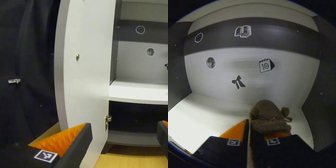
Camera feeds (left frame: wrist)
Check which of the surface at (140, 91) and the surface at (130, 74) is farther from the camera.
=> surface at (130, 74)
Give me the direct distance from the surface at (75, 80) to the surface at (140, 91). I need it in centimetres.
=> 33.6
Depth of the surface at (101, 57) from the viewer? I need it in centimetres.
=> 30.5
